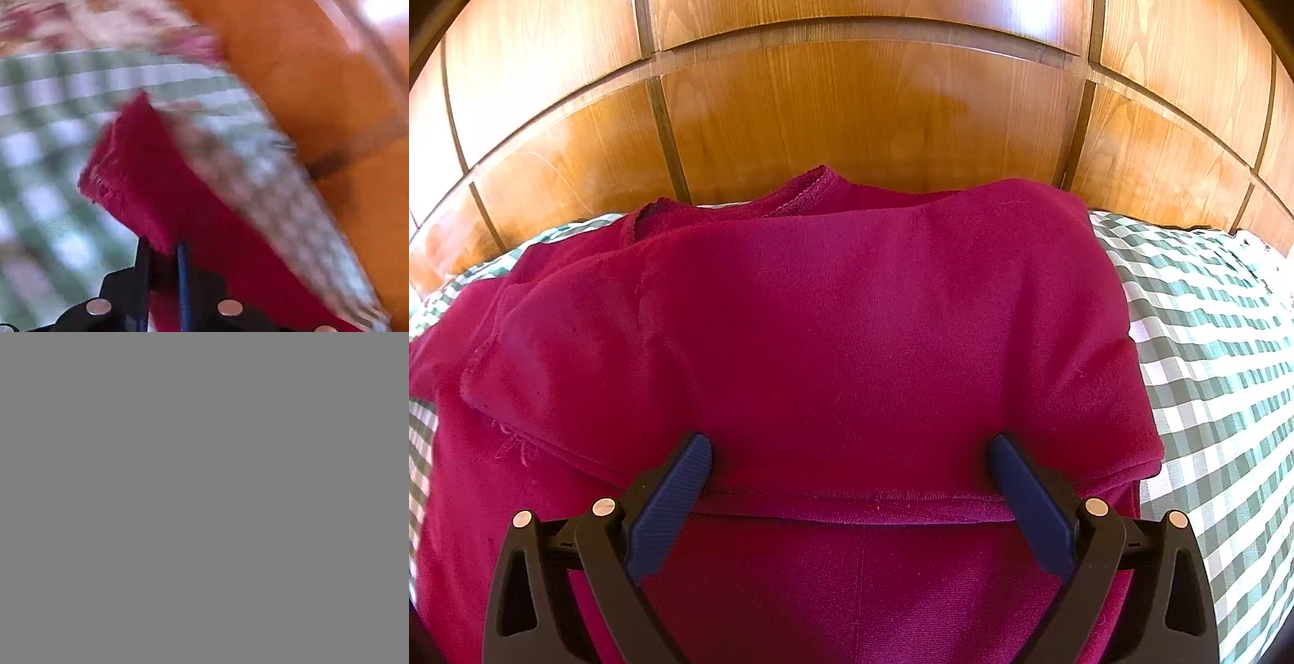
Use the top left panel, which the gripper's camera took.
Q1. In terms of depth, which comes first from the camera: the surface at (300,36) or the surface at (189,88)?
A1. Measured from the camera, the closer of the surface at (300,36) and the surface at (189,88) is the surface at (189,88).

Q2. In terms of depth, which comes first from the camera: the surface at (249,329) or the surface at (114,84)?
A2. Measured from the camera, the closer of the surface at (249,329) and the surface at (114,84) is the surface at (249,329).

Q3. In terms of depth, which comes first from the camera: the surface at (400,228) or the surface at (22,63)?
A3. Measured from the camera, the closer of the surface at (400,228) and the surface at (22,63) is the surface at (22,63).

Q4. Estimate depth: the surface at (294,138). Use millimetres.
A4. The surface at (294,138) appears at a camera distance of 377 mm.

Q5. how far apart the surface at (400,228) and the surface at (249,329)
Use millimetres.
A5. distance from the surface at (400,228) to the surface at (249,329) is roughly 366 mm

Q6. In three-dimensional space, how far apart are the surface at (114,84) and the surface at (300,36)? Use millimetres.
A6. Measured point to point, the surface at (114,84) and the surface at (300,36) are 241 mm apart.

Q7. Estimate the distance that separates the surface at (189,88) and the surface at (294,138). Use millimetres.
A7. Measured in 3D, the distance from the surface at (189,88) to the surface at (294,138) is 180 mm.

